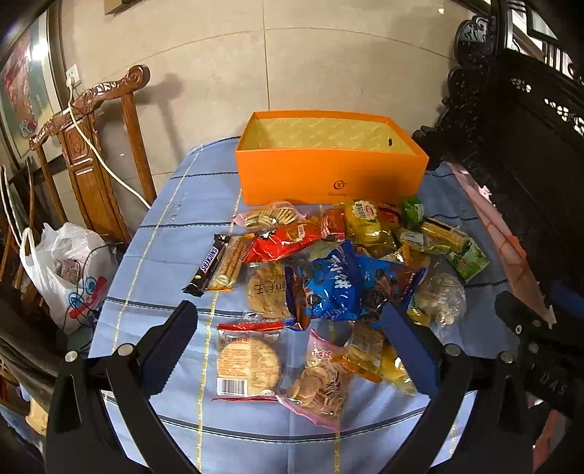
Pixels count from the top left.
How much farther from the viewer is the spot at pixel column 289, row 119 than the spot at pixel column 304, row 366?
=> 238 mm.
Distance of the spot at pixel column 311, row 253 from the lens?
=> 282 mm.
Figure out whether the spot at pixel column 148, row 191 or the spot at pixel column 349, row 328 is nearer the camera.
=> The spot at pixel column 349, row 328.
Give me the range from the camera to the spot at pixel column 178, row 133.
=> 534 mm.
